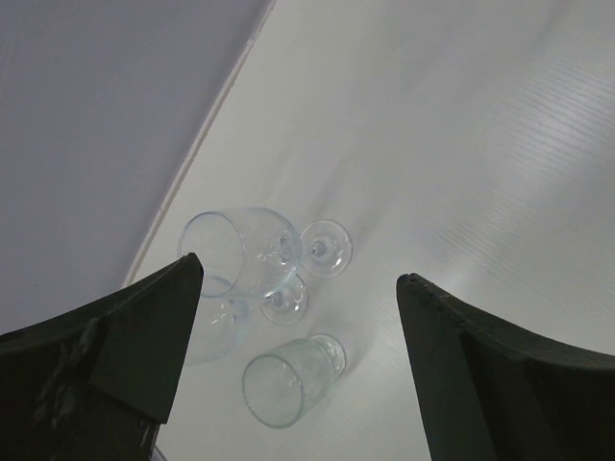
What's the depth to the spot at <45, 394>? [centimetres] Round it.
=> 7 cm.
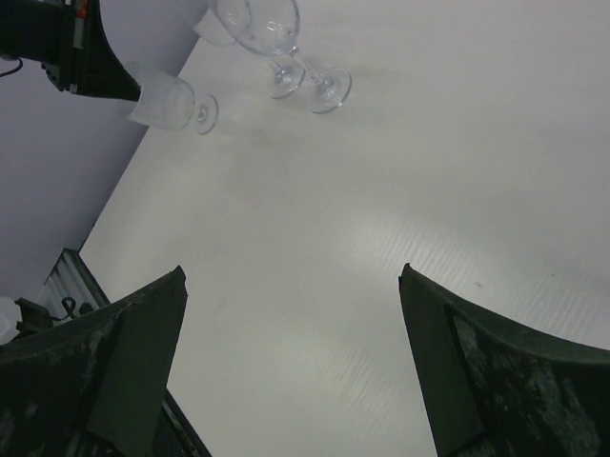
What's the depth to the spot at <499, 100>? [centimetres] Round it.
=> 37 cm.
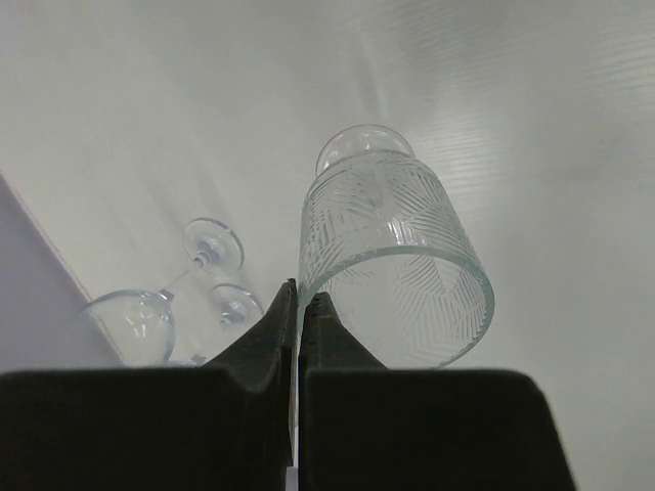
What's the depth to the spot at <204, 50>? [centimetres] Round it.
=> 31 cm.
